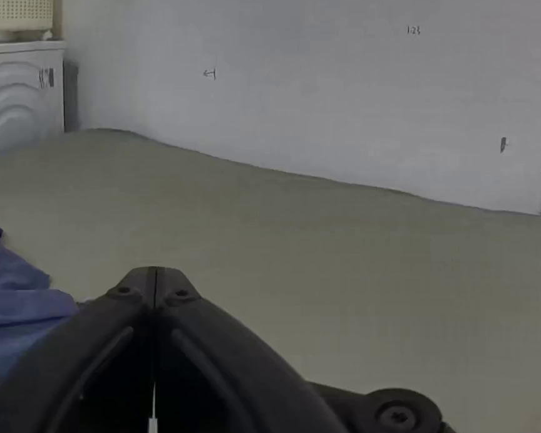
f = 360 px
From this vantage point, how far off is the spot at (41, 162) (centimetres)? 85.0 centimetres
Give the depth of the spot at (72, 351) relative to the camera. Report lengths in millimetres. 66 millimetres
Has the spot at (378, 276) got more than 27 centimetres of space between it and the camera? yes
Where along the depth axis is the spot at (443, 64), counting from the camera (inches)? 36.0 inches
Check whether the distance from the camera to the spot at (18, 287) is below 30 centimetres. no
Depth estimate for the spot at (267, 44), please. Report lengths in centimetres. 101.9 centimetres
